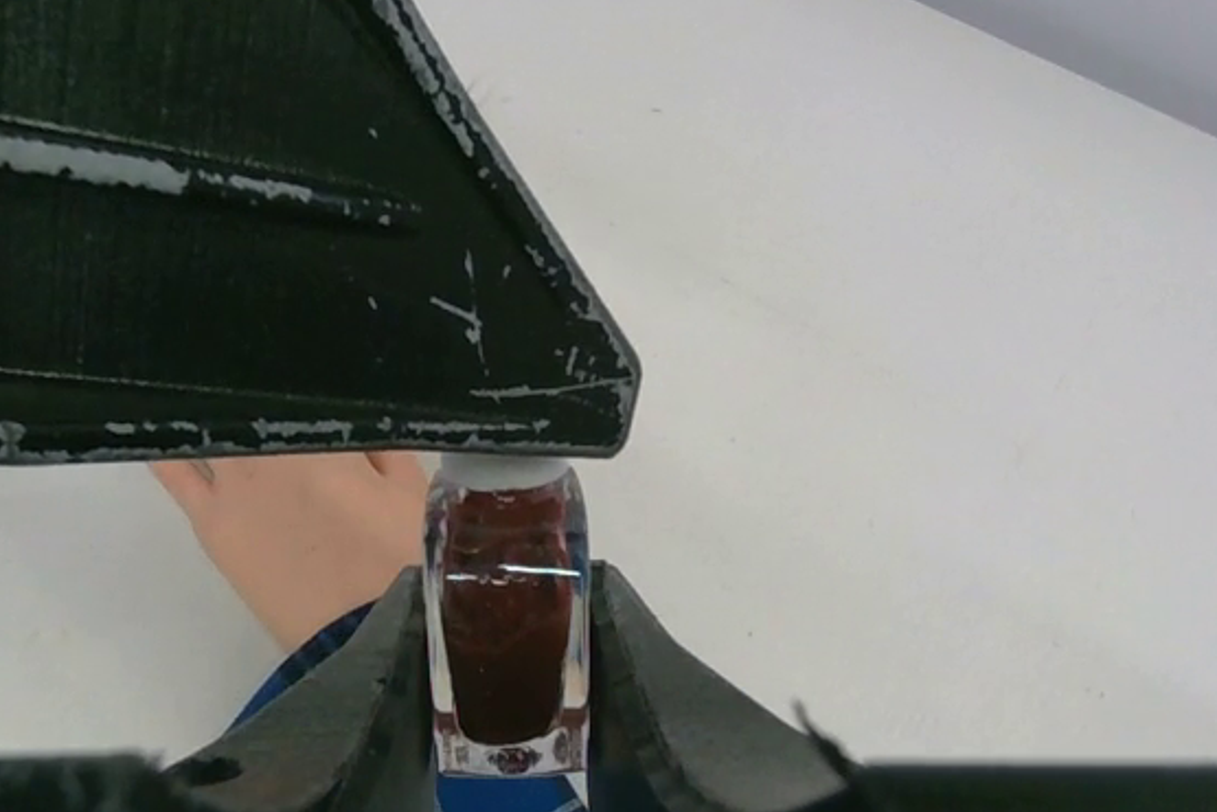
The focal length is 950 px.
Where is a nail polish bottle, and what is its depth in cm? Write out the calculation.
Position in the image: (505, 508)
Endpoints: (426, 615), (586, 615)
Span in pixels = 586 − 426 = 160 px
Real span ≈ 1.9 cm
Distance from the camera = focal length × real span ÷ span in pixels = 950 × 1.9 ÷ 160 = 11.3 cm
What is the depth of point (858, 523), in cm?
38.9
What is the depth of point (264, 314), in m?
0.090
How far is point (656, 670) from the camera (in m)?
0.099
